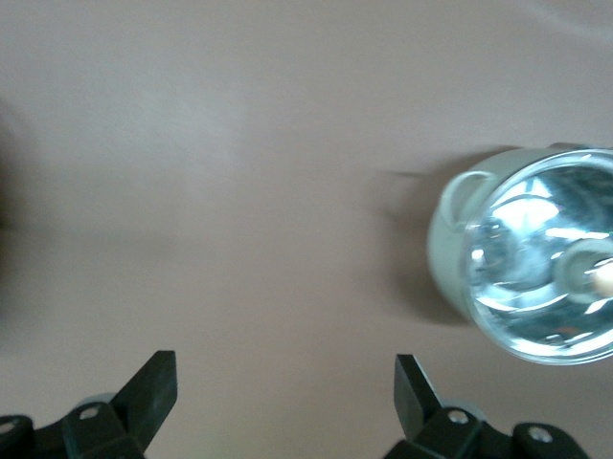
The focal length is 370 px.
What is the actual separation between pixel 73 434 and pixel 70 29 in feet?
1.922

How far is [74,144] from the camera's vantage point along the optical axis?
52.8 cm

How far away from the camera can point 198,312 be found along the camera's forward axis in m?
0.566

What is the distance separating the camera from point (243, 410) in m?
0.594

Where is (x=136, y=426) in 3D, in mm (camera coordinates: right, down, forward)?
(-55, 62, 117)

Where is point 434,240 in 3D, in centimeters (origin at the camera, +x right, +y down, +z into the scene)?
(16.5, 0.9, 48.9)

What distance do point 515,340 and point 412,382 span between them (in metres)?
0.361

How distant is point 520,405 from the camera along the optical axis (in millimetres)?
579

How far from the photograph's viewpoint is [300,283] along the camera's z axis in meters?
0.554

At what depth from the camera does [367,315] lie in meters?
0.560

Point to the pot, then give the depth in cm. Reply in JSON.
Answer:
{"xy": [527, 258], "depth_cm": 48.7}

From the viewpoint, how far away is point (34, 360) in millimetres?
590

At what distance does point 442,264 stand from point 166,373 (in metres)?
0.392

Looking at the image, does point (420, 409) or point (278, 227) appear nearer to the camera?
point (420, 409)

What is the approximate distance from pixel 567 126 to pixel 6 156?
79.4cm

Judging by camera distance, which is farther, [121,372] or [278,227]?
[121,372]

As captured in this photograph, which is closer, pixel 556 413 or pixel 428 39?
pixel 428 39

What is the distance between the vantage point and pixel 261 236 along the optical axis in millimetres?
542
